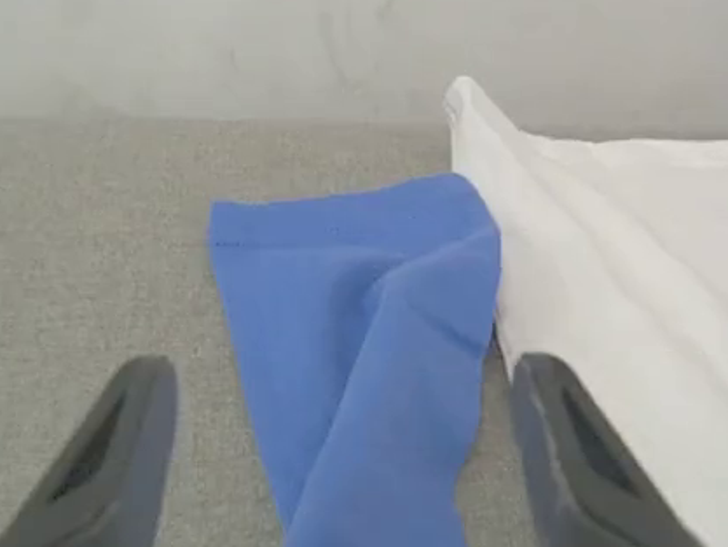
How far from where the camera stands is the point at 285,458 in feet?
0.81

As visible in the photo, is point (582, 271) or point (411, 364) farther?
point (582, 271)

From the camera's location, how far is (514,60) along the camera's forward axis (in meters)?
0.53

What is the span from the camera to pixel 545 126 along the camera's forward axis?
1.858 feet

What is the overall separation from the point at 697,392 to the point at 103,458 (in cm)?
22.1

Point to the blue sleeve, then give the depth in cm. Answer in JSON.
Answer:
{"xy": [365, 493], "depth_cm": 22.6}

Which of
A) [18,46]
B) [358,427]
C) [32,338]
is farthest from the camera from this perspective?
[18,46]

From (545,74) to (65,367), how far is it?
370 mm

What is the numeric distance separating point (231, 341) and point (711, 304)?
0.17m

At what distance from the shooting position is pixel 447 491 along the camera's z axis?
0.787ft

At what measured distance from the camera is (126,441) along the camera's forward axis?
0.301 feet

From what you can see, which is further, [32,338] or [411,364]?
[32,338]

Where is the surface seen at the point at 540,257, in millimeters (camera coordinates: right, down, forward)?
(64, -5, 311)

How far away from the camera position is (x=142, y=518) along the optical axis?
0.09m

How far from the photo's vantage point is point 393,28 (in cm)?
50.8

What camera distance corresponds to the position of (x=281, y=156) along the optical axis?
37.4 centimetres

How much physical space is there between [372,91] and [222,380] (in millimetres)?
309

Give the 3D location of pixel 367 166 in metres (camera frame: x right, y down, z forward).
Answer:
(0.001, -0.045, 0.368)
